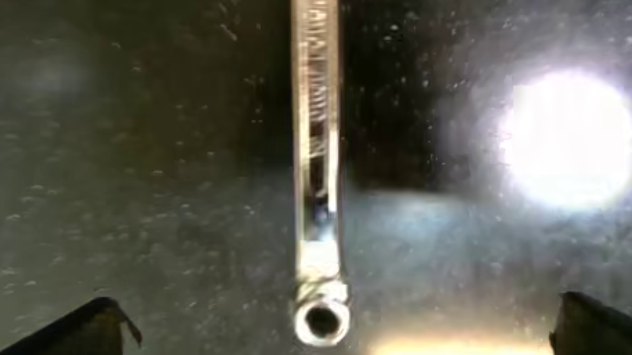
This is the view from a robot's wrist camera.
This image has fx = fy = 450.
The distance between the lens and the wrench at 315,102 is 12.5 centimetres.
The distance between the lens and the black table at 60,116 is 14.1 centimetres.
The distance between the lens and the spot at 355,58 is 12.5 centimetres.
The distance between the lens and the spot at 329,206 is 13.2 centimetres.
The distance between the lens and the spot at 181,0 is 12.4 centimetres.
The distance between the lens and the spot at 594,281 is 14.1 centimetres.
